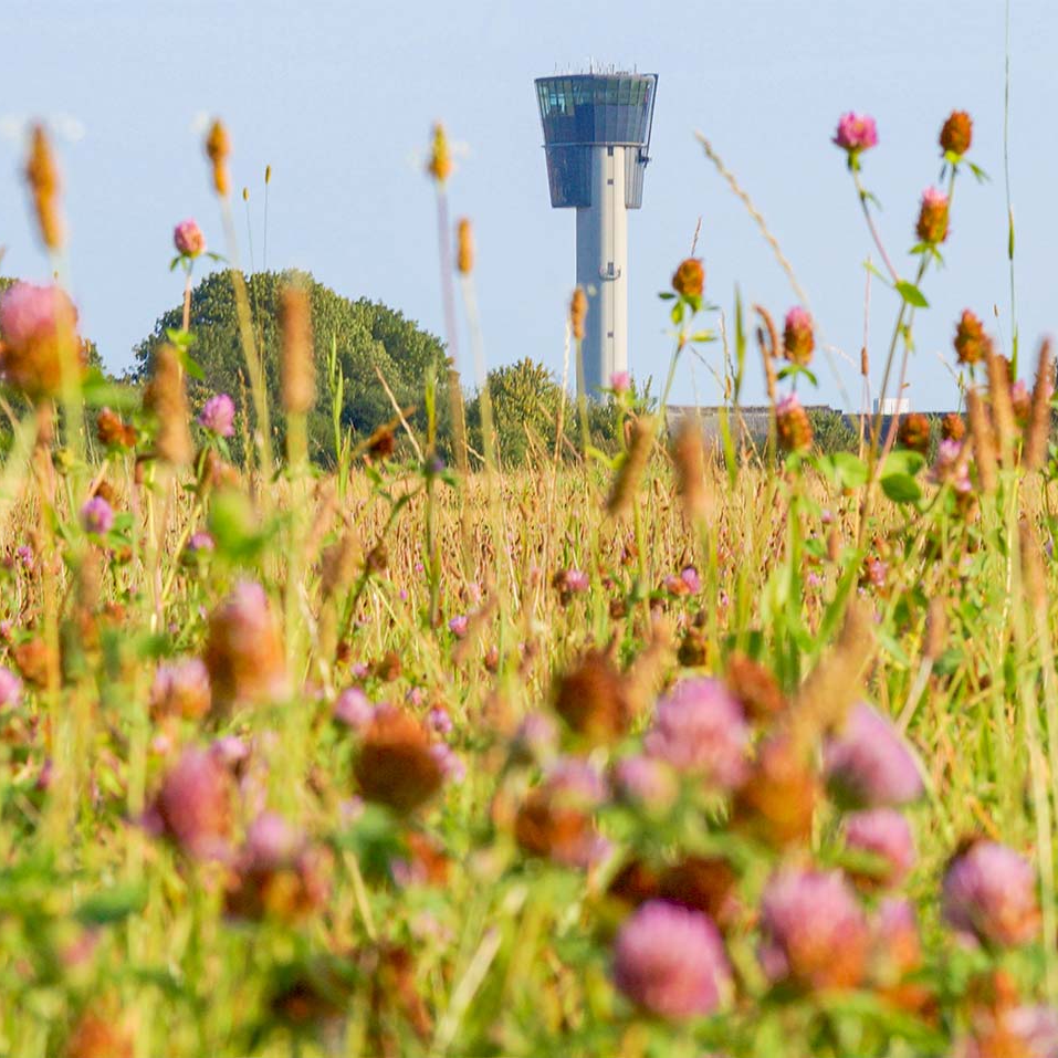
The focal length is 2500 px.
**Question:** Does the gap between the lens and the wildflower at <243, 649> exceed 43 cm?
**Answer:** Yes.

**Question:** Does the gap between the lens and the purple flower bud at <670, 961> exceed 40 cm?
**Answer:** Yes.

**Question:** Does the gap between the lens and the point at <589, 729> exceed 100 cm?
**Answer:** No.

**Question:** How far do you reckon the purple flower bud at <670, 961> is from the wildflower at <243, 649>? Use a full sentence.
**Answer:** The distance separating the purple flower bud at <670, 961> and the wildflower at <243, 649> is roughly 0.114 m.

